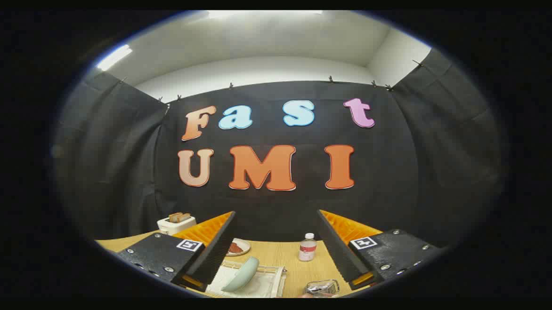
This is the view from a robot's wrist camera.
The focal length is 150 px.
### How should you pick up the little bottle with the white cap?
Grip its sides gently, keeping it upright.

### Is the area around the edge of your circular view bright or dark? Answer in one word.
Dark

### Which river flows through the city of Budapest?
The Danube

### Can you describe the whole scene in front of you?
I'm looking through a wide, rounded view at a wooden table with a few items on it, including a small bottle and a pale green curved object. Behind it hangs a black curtain with large colourful letters spelling 'Fast UMI'. My two gripper fingers, black with orange parts, reach in from either side.

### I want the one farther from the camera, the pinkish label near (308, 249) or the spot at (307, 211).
the spot at (307, 211)

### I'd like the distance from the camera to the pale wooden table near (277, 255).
21.6 in

